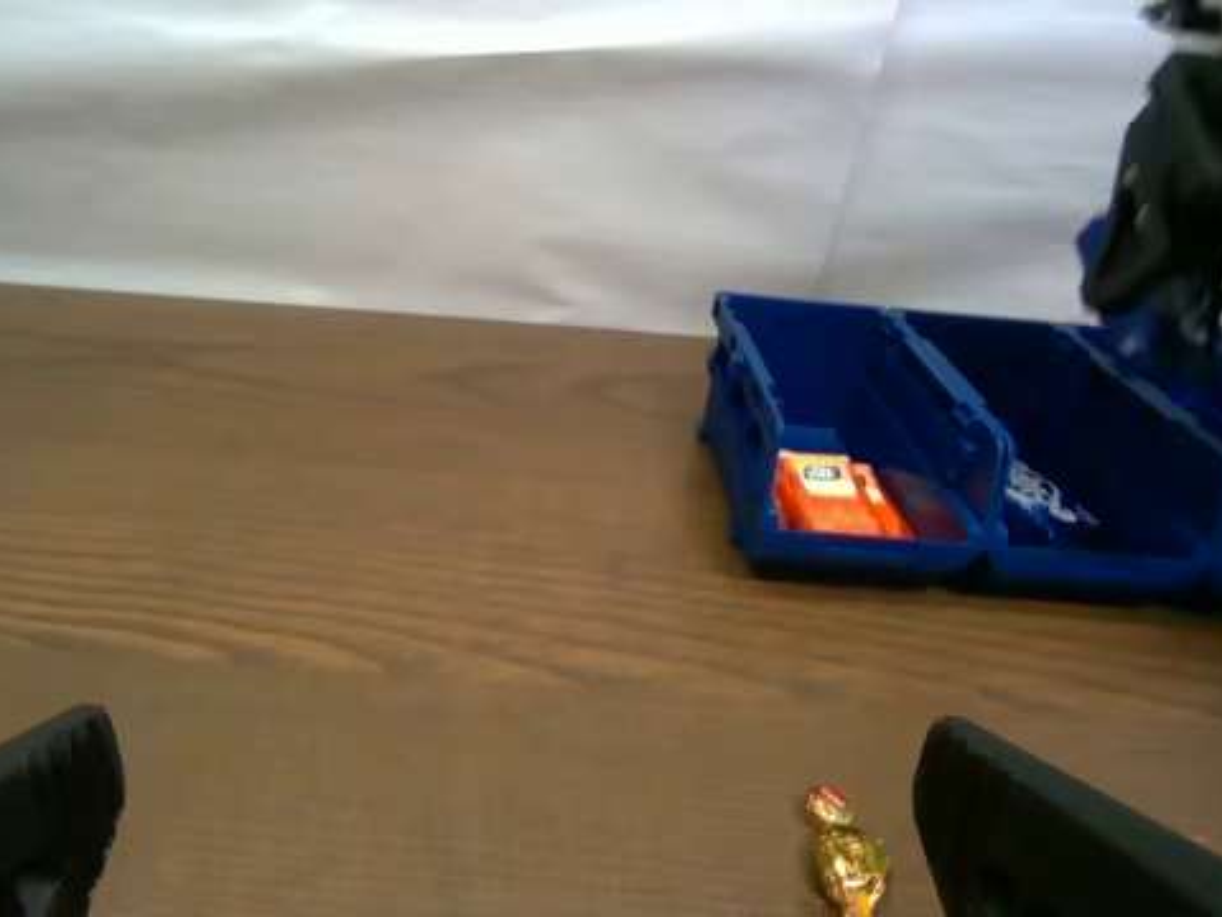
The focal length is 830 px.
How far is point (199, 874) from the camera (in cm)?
24.9
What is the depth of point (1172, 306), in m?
0.338
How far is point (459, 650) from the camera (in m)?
0.335
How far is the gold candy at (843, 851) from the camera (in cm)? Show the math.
True span ≈ 2.1 cm
Endpoints: (813, 855), (881, 847)
Span in pixels = √((881 - 813)² + (855 - 847)²) = 68 px
Distance from the camera = focal length · true span / span in pixels = 830 · 2.1 / 68 = 25.6 cm
